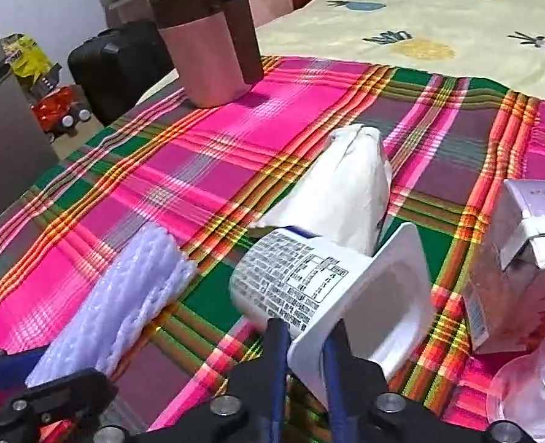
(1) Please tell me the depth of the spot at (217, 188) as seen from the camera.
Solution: The camera is 26.6 cm from the spot at (217, 188).
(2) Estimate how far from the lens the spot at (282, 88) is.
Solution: Estimated at 36.8 cm.
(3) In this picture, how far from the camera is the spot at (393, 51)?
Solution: Depth: 58.2 cm.
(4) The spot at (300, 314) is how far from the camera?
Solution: I'd say 11.9 cm.
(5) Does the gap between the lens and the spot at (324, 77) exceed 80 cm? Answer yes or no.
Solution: no
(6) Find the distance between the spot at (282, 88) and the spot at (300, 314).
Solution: Just about 29.8 cm.
